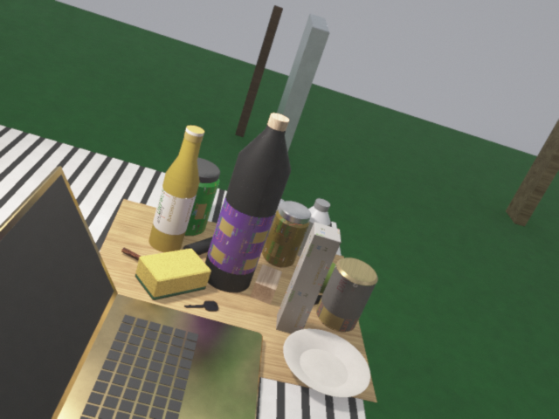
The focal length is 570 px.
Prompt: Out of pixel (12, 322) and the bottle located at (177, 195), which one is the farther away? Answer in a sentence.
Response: Ranking pixel (12, 322) and the bottle located at (177, 195) by depth, the farther comes out as the bottle located at (177, 195).

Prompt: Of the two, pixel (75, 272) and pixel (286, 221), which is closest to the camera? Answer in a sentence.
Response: For pixel (75, 272) versus pixel (286, 221), closer to the camera is pixel (75, 272).

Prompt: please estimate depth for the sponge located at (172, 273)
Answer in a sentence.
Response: From where the picture was taken, the sponge located at (172, 273) is about 91.3 centimeters away.

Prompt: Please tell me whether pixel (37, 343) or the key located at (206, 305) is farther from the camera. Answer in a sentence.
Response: Of pixel (37, 343) and the key located at (206, 305), the more distant from the viewpoint is the key located at (206, 305).

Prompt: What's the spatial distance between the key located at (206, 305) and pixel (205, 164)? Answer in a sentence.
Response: The distance separating the key located at (206, 305) and pixel (205, 164) is roughly 28.4 centimeters.

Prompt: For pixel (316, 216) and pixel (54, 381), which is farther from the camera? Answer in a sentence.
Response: Of the two, pixel (316, 216) and pixel (54, 381), the farther is pixel (316, 216).

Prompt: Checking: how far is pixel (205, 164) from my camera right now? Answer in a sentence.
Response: Pixel (205, 164) appears at a camera distance of 107.9 centimeters.

